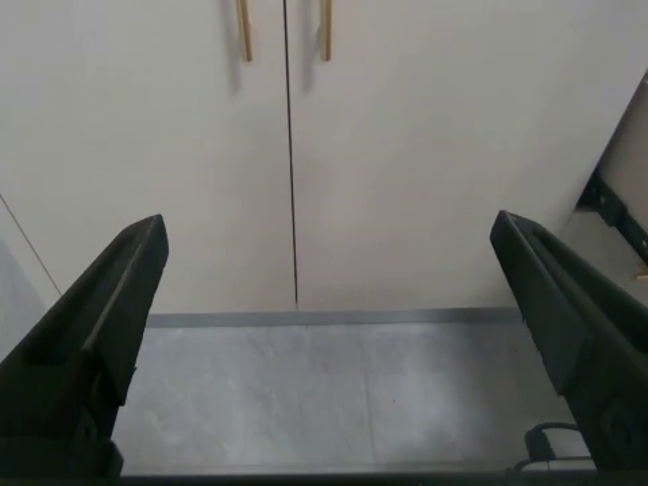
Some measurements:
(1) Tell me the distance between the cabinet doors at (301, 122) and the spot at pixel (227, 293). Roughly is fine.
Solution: 15 inches
